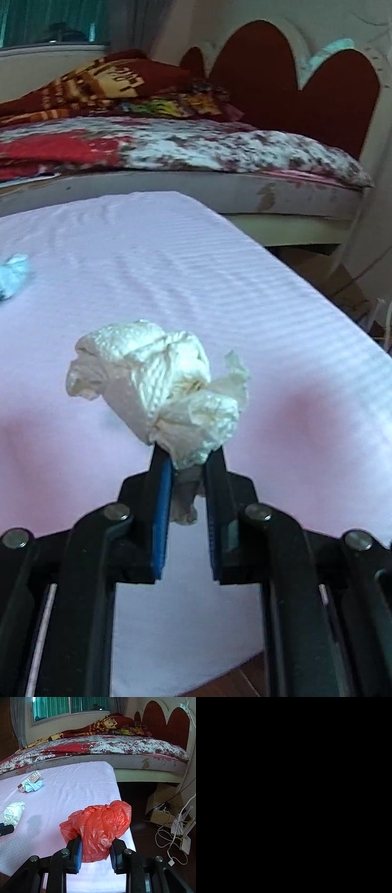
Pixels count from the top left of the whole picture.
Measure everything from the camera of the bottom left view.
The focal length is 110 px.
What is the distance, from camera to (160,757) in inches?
23.34

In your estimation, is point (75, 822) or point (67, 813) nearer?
point (75, 822)

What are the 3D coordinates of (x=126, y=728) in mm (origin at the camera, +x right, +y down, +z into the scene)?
(363, -850, 1103)

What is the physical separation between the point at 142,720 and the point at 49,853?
5.984 feet

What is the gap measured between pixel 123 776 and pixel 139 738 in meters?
0.609

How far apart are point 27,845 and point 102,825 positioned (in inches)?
8.05

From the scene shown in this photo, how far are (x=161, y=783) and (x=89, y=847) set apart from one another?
0.923m

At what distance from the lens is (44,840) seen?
0.637 ft

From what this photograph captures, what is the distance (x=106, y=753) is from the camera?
0.571 metres

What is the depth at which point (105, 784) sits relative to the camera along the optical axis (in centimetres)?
35.5

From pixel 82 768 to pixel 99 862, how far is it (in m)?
0.406

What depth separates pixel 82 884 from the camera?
126 millimetres

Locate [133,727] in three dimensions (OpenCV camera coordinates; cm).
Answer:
(46.0, -89.1, 110.1)

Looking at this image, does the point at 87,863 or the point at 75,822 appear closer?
the point at 75,822

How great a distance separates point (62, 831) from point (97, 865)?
0.095 m

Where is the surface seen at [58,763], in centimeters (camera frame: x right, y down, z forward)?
(-23.8, -19.6, 58.2)

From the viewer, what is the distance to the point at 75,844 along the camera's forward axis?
0.085 m

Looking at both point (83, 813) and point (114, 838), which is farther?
point (83, 813)

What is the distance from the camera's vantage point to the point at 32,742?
5.421ft

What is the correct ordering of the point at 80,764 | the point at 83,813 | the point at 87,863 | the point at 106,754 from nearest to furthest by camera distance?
the point at 83,813 < the point at 87,863 < the point at 80,764 < the point at 106,754

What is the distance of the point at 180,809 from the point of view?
23.58 inches

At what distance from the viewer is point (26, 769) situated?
1.898 ft

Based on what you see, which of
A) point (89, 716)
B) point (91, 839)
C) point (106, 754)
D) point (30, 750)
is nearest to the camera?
point (91, 839)
